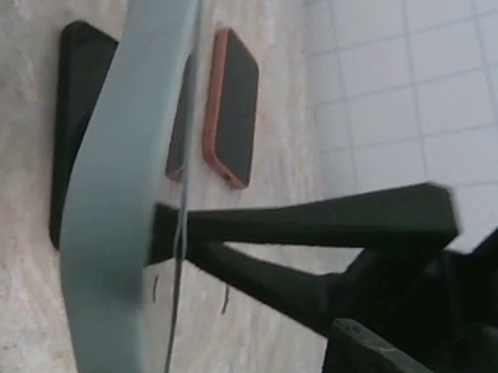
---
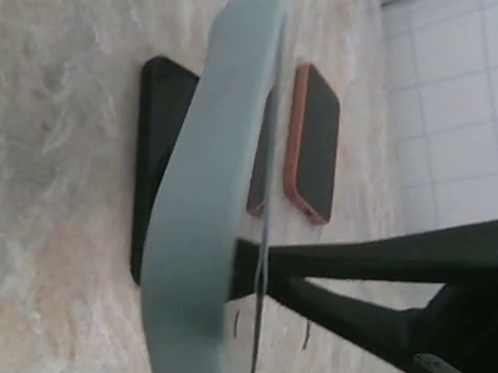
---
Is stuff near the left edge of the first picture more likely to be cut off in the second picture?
no
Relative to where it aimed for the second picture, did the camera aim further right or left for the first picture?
right
